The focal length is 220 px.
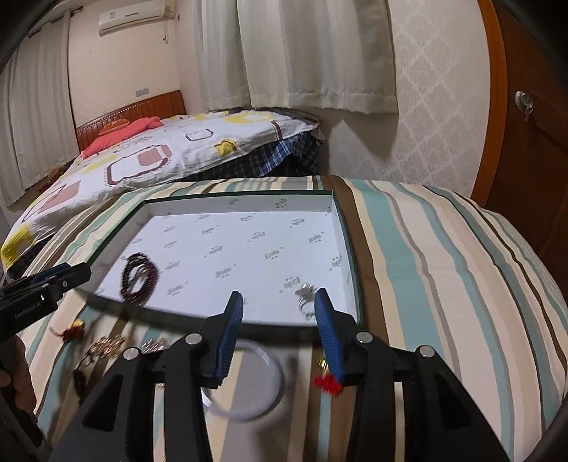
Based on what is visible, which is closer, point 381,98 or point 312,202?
point 312,202

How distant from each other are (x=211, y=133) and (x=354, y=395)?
0.939m

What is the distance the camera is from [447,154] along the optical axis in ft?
1.728

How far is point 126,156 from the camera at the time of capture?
67.5 centimetres

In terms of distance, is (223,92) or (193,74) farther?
(193,74)

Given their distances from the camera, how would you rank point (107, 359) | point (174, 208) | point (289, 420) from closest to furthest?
point (289, 420), point (107, 359), point (174, 208)

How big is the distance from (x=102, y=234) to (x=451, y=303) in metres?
0.566

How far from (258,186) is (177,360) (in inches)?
14.18

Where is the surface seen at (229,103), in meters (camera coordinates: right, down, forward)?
(-0.300, -0.886, 1.145)

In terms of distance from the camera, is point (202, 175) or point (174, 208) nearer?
point (174, 208)

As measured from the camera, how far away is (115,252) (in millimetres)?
271

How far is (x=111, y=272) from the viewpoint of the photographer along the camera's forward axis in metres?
0.245

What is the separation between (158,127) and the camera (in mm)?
1659

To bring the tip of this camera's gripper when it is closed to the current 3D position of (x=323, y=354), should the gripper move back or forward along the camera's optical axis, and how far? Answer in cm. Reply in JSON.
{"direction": "forward", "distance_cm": 2.9}

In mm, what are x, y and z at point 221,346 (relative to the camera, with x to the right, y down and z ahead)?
(-21, 39, 75)

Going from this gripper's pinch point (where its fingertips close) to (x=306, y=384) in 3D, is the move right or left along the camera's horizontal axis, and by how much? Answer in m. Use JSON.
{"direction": "right", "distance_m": 0.021}

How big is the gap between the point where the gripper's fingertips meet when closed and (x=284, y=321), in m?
0.068

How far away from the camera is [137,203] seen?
0.415m

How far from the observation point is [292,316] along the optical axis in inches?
7.52

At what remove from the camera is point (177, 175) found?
654mm

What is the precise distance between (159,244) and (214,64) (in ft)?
4.726

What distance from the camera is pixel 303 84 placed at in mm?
737

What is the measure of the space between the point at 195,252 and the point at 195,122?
1.195m

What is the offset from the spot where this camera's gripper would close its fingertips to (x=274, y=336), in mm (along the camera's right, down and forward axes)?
(-4, 38, 35)

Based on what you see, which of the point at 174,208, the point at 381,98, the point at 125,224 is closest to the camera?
the point at 125,224

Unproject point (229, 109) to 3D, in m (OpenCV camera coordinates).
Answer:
(-0.325, -0.908, 1.253)

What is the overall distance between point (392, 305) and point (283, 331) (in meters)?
0.113
